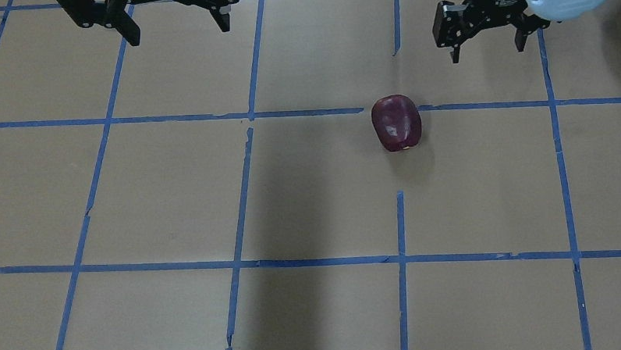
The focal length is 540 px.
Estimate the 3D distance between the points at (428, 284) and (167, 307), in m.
0.373
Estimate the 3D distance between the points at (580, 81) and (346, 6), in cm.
41.9
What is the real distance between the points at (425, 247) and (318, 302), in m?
0.170
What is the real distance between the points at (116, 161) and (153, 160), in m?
0.060
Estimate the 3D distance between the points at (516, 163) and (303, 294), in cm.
36.9
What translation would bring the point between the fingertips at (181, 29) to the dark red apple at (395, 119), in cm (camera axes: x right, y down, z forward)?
22.0, 9.1, 25.4
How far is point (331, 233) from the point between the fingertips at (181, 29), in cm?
38.5
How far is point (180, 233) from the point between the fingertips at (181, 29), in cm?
39.3
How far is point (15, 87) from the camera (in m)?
0.943
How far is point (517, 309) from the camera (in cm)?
74.8
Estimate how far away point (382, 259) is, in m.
0.788
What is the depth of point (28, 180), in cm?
86.9
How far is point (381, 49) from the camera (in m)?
0.934
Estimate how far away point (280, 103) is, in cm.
90.1
